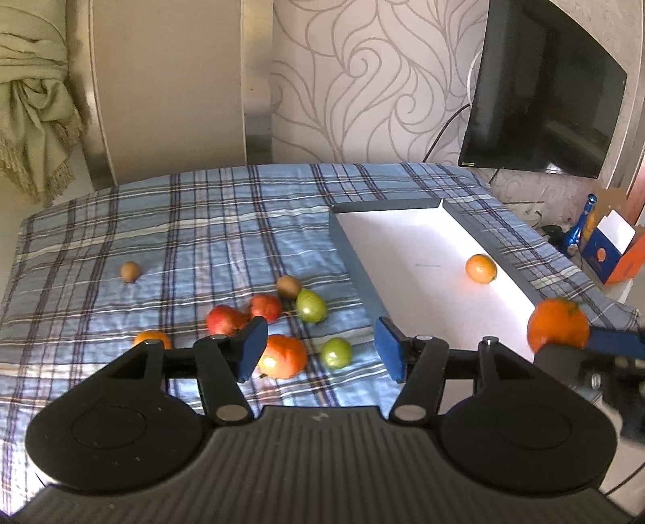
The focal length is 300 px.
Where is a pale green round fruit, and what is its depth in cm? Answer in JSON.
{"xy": [337, 353], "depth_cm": 23.2}
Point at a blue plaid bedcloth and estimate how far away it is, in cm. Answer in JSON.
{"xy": [121, 225], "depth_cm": 37.5}
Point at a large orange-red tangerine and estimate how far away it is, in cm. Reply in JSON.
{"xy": [284, 357], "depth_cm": 21.8}
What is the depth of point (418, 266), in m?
0.34
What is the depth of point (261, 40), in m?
0.41
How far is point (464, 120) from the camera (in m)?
0.68
